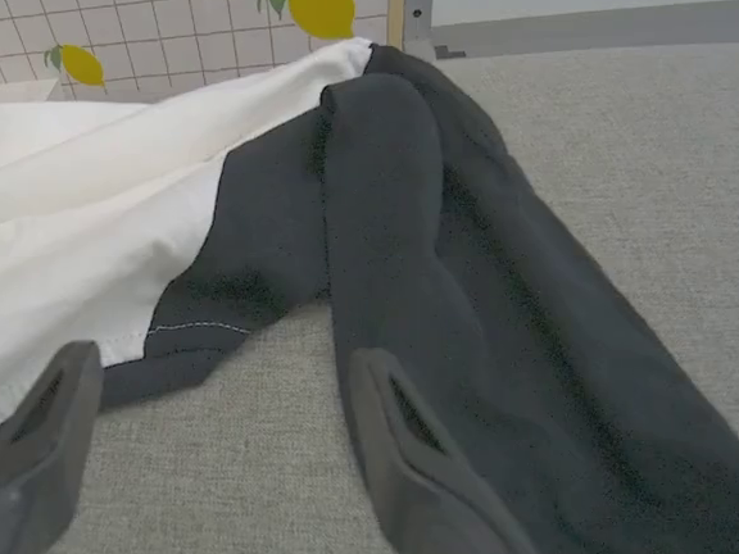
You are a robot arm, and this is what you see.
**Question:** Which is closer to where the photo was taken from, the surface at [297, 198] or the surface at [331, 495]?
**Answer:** the surface at [331, 495]

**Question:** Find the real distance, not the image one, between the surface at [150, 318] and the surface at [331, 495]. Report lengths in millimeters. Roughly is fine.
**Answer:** 81 millimetres

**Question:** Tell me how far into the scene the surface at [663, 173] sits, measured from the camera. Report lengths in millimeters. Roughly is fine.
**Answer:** 277 millimetres

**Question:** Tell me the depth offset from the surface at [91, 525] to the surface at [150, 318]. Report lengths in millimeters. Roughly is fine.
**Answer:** 40 millimetres

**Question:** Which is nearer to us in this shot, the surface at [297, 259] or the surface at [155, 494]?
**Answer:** the surface at [155, 494]

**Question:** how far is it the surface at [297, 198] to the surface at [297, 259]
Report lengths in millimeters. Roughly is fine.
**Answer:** 23 millimetres

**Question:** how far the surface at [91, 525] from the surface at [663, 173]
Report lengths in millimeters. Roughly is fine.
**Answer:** 243 millimetres

